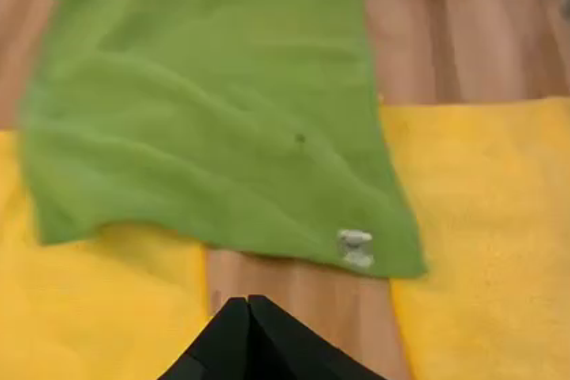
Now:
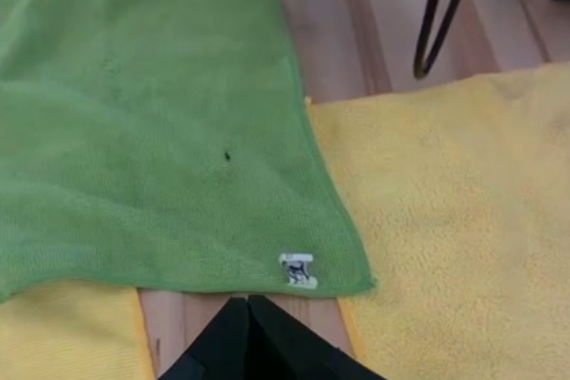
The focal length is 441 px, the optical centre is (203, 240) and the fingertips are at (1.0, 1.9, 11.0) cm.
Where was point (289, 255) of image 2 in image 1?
[348, 233]
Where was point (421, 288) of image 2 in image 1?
[472, 280]
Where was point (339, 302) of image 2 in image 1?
[391, 282]
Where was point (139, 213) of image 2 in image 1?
[212, 177]
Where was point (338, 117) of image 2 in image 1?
[408, 119]
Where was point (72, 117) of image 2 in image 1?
[162, 88]
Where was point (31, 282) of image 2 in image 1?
[111, 224]
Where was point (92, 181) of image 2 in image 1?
[174, 144]
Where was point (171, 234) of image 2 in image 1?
[240, 199]
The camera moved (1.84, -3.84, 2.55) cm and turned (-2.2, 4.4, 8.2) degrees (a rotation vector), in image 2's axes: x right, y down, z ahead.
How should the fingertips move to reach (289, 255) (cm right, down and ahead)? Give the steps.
Match in image 1: (348, 233)
Lens distortion: small
With the camera's turn undone = (348, 233) rotated by (2.2, -4.4, -8.2) degrees = (308, 199)
Disparity in y = 199 - 255 = -56 px
Pixels from centre = 199 - 240 = -41 px
Depth = (focal length * move down - pixels from centre * move ahead) / disparity = (441 * (-3.84) - (-41) * 2.55) / (-56) = (-1693.44 - (-104.55)) / (-56) = -1588.89 / (-56) = 28.4 cm
Right of the camera = (x - centre x) * depth / focal length = (289 - 203) * 28.4 / 441 = 5.5 cm
Down from the camera = (y - centre y) * depth / focal length = (255 - 240) * 28.4 / 441 = 1.0 cm
Offset = (right, down, depth) - fingertips = (5.5, 1.0, 28.4) - (1.0, 1.9, 11.0) = (4.5, -0.9, 17.4) cm
Would closing now pinch that exact spot? no
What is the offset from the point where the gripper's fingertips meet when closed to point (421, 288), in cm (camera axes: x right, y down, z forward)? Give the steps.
Match in image 1: (472, 280)
Lens distortion: small
With the camera's turn undone = (472, 280) rotated by (2.2, -4.4, -8.2) degrees = (429, 227)
Disparity in y = 227 - 288 = -61 px
Pixels from centre = 227 - 240 = -13 px
Depth = (focal length * move down - pixels from centre * move ahead) / disparity = (441 * (-3.84) - (-13) * 2.55) / (-61) = (-1693.44 - (-33.15)) / (-61) = -1660.29 / (-61) = 27.2 cm
Right of the camera = (x - centre x) * depth / focal length = (421 - 203) * 27.2 / 441 = 13.4 cm
Down from the camera = (y - centre y) * depth / focal length = (288 - 240) * 27.2 / 441 = 3.0 cm
Offset = (right, down, depth) - fingertips = (13.4, 3.0, 27.2) - (1.0, 1.9, 11.0) = (12.4, 1.1, 16.2) cm
Would closing now pinch that exact spot? no
